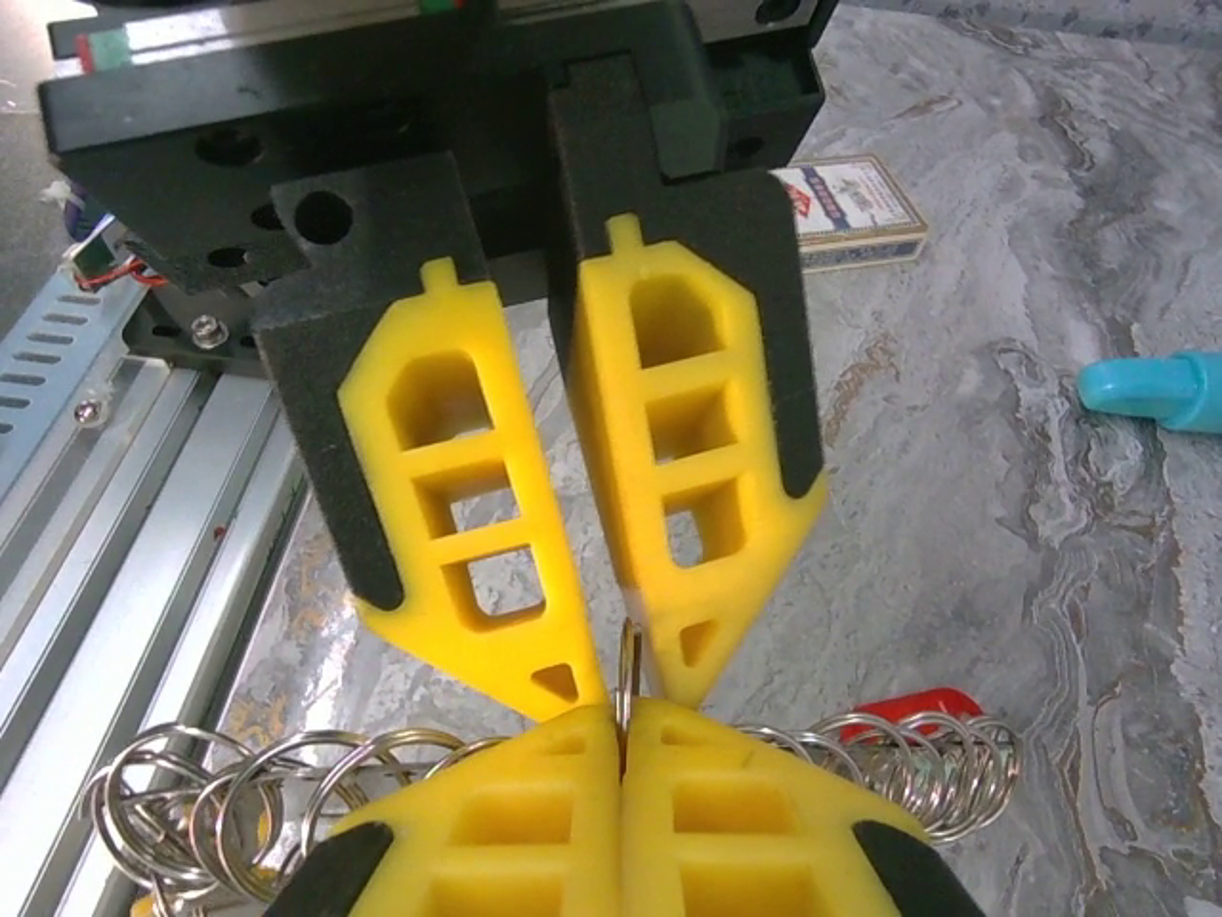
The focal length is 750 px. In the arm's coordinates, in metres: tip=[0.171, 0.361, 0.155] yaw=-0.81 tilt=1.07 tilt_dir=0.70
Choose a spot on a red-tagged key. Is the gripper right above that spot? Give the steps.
Red-tagged key: pixel (948, 702)
Going straight down, the gripper lands at: (570, 877)
Gap right in the image ~ 0.112 m
Gap up in the image ~ 0.044 m
Image right, in the arm's axes = (cos(yaw), sin(yaw)) = (cos(-0.81), sin(-0.81)) = (0.689, -0.724)
Image up, in the arm's axes = (-sin(yaw), cos(yaw)) = (0.724, 0.689)
Move = gap right * image right + gap up * image up = 0.112 * (0.689, -0.724) + 0.044 * (0.724, 0.689) = (0.109, -0.051) m
Goal = tip + move = (0.171, 0.361) + (0.109, -0.051) = (0.280, 0.310) m
Distance to move = sqrt(0.109**2 + (-0.051)**2) = 0.120 m
Lined up (within 0.02 m)? 0.120 >= 0.02, so no
